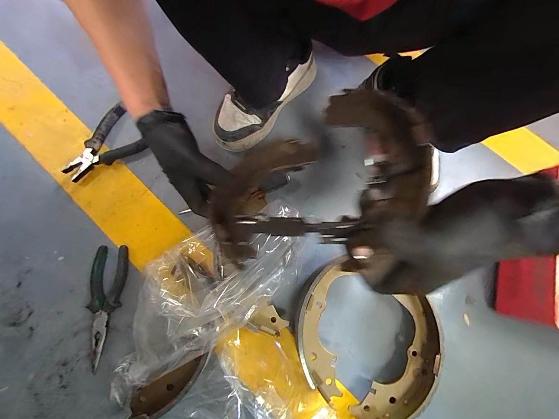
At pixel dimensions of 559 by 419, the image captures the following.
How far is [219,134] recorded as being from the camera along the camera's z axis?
1.487 ft

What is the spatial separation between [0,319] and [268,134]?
563 millimetres

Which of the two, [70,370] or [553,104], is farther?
[70,370]

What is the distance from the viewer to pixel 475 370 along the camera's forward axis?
16.37 inches

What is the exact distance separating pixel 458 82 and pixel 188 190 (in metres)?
0.376

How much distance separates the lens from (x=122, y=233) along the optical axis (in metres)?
0.422

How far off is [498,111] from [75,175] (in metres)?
0.659

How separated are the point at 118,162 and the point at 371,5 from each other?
478 millimetres

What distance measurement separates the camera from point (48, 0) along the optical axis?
1.893 ft

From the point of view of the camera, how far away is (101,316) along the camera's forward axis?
38.3 centimetres

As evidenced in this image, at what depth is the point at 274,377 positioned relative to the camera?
385 millimetres

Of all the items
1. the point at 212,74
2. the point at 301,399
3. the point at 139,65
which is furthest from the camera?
the point at 212,74

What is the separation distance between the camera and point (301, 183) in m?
0.479

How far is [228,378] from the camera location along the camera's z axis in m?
0.373

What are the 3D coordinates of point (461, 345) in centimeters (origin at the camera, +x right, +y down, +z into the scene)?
(32.2, 24.0, 42.5)

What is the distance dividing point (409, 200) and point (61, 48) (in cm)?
79.6

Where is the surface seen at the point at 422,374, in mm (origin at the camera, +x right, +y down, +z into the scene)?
(227, 261, 380)

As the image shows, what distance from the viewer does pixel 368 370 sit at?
1.313 feet

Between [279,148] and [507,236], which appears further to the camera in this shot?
[279,148]

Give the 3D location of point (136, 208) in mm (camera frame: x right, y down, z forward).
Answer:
(-264, -2, 444)

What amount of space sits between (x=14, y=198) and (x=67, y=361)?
321mm

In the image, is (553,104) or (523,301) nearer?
(553,104)

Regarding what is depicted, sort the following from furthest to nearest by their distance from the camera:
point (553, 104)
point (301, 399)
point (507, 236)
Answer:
1. point (301, 399)
2. point (553, 104)
3. point (507, 236)
